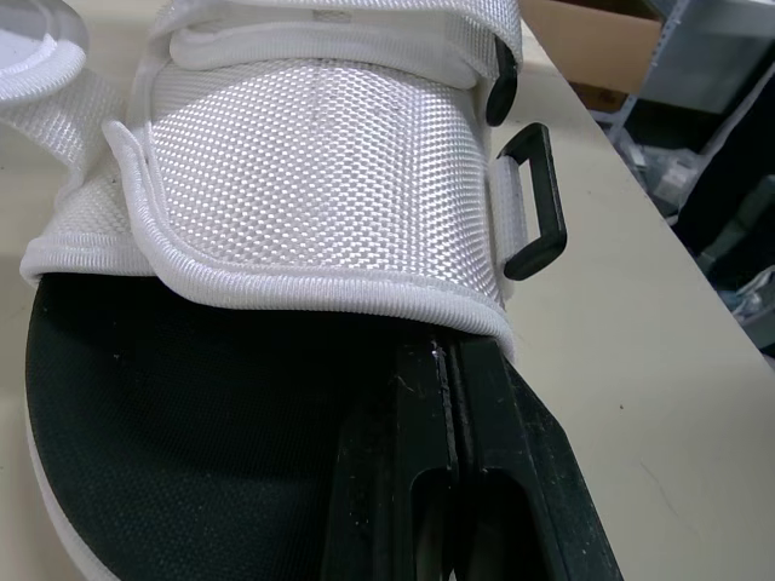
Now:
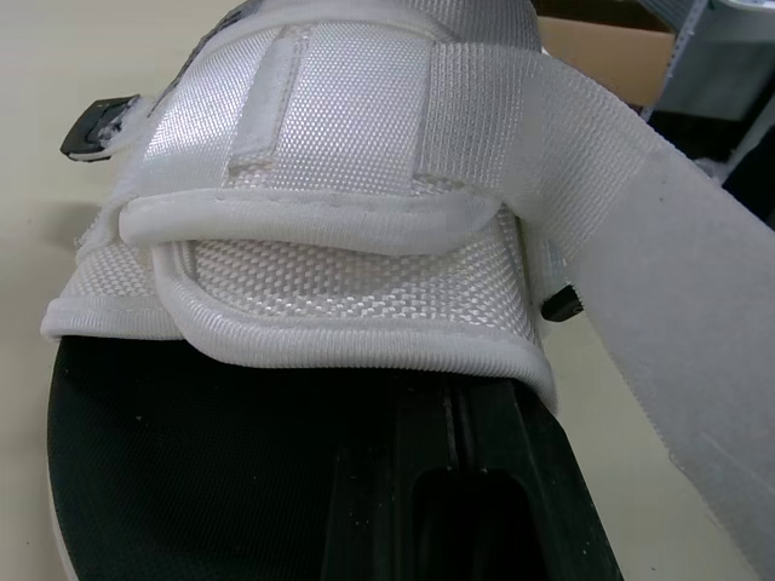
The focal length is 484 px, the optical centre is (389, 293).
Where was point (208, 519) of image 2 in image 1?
[185, 457]
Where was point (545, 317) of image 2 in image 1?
[507, 276]
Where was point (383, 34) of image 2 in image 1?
out of view
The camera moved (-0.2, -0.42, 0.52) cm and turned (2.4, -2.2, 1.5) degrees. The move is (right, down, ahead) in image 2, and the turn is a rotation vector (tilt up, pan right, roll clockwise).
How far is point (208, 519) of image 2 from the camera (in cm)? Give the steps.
In image 1: (185, 457)
Lens distortion: small
Without the rotation = (185, 457) rotated by (-2.4, 2.2, -1.5) degrees = (208, 482)
Disparity in y = 482 - 519 = -37 px
Pixels from centre = 482 - 293 = 189 px
Depth = (focal length * move down - pixels from centre * move ahead) / disparity = (484 * (-0.42) - 189 * 0.52) / (-37) = (-203.28 - 98.28) / (-37) = -301.56 / (-37) = 8.2 cm
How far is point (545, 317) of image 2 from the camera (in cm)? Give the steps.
In image 1: (507, 276)
Lens distortion: small
Without the rotation = (507, 276) rotated by (-2.4, 2.2, -1.5) degrees = (527, 293)
Disparity in y = 293 - 317 = -24 px
Pixels from centre = 293 - 293 = 0 px
Depth = (focal length * move down - pixels from centre * move ahead) / disparity = (484 * (-0.42) - 0 * 0.52) / (-24) = (-203.28 - 0) / (-24) = -203.28 / (-24) = 8.5 cm
